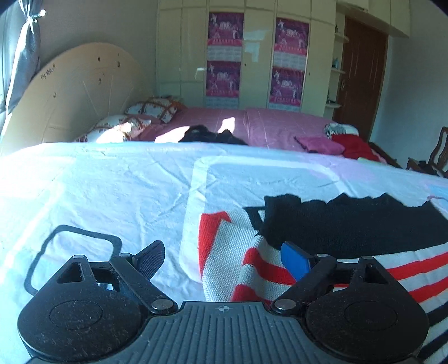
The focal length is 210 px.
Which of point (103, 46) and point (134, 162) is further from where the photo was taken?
point (103, 46)

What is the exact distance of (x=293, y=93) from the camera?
2.206 metres

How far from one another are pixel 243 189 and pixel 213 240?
0.404ft

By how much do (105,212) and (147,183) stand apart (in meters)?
0.079

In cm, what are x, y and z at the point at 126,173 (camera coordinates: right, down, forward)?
(-15.9, -3.4, 31.3)

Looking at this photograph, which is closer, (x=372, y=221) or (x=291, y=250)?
(x=291, y=250)

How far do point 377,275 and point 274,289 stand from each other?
0.094 meters

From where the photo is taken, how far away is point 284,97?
224.3cm

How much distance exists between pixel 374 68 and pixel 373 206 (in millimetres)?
3437

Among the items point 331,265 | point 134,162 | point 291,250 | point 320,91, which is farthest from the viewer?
point 320,91

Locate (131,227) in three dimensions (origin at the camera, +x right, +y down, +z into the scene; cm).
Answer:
(-10.5, 3.8, 22.1)

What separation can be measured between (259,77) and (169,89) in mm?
1071

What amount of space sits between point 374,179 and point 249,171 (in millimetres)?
261

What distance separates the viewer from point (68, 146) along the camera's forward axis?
1.333 ft

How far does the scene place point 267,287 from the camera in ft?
0.490

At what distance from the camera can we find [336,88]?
8.035 feet

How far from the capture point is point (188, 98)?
2313 millimetres

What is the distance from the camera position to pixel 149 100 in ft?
5.020

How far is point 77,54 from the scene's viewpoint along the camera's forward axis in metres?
0.782

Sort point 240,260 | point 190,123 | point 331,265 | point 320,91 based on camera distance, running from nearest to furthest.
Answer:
1. point 331,265
2. point 240,260
3. point 190,123
4. point 320,91

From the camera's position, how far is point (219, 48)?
1942 mm

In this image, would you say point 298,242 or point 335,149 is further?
point 335,149

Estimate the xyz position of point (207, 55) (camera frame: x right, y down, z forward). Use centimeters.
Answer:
(-18.6, -156.8, 199.7)
